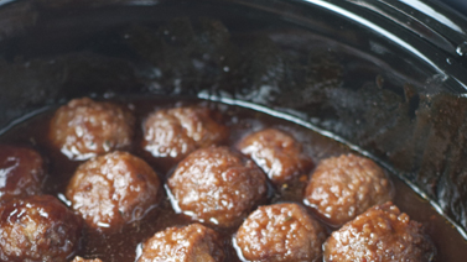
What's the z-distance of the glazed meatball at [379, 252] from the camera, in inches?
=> I'd estimate 16.0 in.
